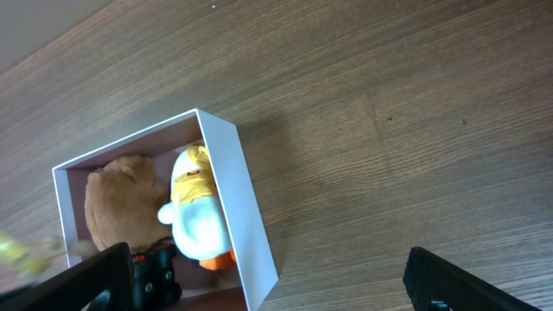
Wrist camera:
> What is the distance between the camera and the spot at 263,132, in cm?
34
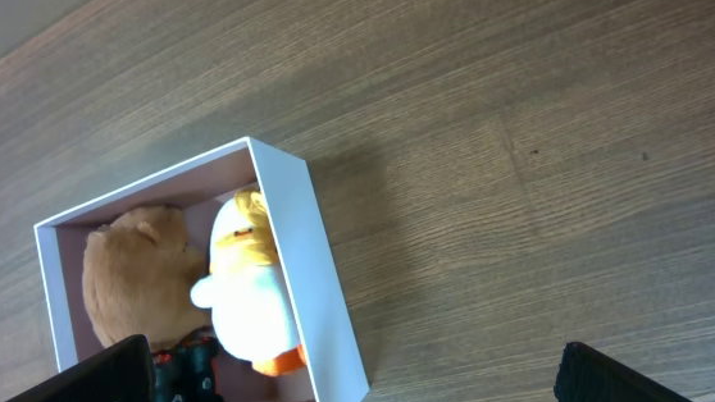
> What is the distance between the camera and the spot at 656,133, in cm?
28
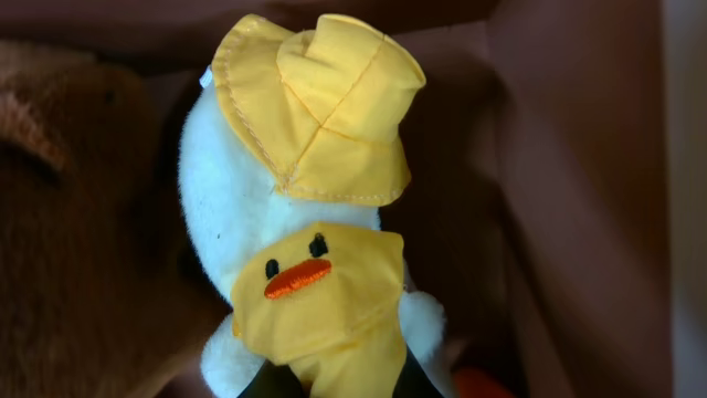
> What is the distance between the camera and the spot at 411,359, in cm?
7
